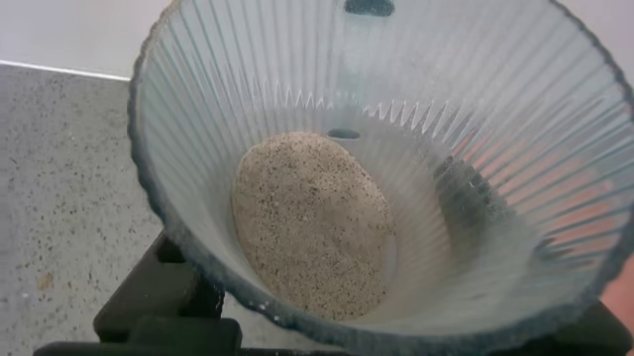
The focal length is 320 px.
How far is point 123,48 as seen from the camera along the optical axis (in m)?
0.302

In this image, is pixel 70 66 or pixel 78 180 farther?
pixel 70 66

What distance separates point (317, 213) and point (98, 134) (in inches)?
9.85

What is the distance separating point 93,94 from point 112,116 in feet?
0.117

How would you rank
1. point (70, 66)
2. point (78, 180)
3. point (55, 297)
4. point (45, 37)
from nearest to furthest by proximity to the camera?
point (55, 297) → point (78, 180) → point (45, 37) → point (70, 66)

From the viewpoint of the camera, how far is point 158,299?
70 mm

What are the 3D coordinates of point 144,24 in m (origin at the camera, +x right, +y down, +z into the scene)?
(-0.150, -0.139, 0.281)

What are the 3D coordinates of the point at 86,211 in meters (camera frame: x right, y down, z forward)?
(-0.183, 0.024, 0.256)

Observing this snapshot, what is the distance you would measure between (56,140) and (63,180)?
0.144 ft

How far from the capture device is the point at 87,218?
0.831 ft

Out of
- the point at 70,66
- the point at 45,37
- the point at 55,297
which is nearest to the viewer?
the point at 55,297

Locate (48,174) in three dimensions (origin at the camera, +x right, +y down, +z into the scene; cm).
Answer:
(-22.4, -0.6, 26.7)

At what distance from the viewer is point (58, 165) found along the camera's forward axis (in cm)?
27.2

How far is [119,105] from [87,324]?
19.9 cm

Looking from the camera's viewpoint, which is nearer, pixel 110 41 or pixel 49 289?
pixel 49 289

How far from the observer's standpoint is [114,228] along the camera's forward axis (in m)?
0.252

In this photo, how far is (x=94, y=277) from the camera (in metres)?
0.233

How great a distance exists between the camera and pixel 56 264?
23.4cm

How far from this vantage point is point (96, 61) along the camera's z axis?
1.034ft

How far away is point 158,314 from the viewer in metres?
0.068

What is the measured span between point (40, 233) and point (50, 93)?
0.148m

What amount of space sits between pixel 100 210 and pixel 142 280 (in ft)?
0.747

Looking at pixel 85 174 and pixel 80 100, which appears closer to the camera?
pixel 85 174
